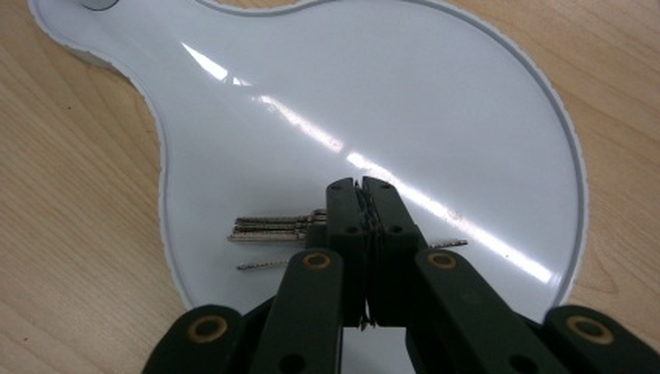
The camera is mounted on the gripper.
(1) From the camera, how far is the spot at <61, 31>?
A. 140 millimeters
B. 203 millimeters
Solution: A.
(2) Tell me which of the spot at <315, 279> and the spot at <500, 17> sits nearer to the lens.
A. the spot at <500, 17>
B. the spot at <315, 279>
Solution: B.
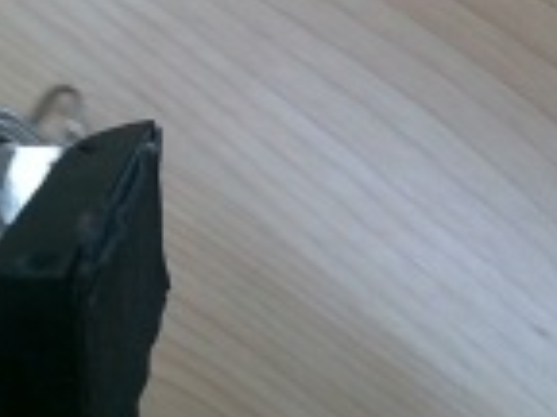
(3) From the camera, how far is the spot at <535, 337>?
A. 39 millimeters
B. 177 millimeters
C. 18 millimeters
D. 83 millimeters
Solution: B.
(4) Tell me which of the spot at <71, 376> and the spot at <156, 25> sits nearer to the lens.
A. the spot at <71, 376>
B. the spot at <156, 25>
Solution: A.
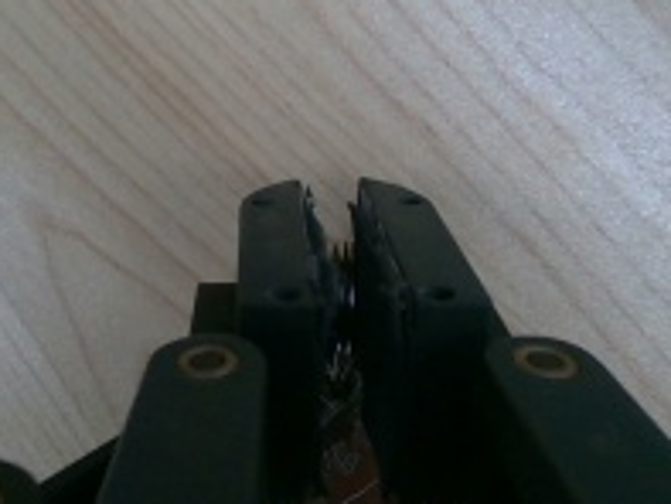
(5) From the camera, how far is the spot at <1, 475>?
A. 56 millimeters
B. 101 millimeters
Solution: A.
(6) Tell me which of the spot at <372, 441> and the spot at <83, 226> sits nearer to the lens.
A. the spot at <372, 441>
B. the spot at <83, 226>
Solution: A.
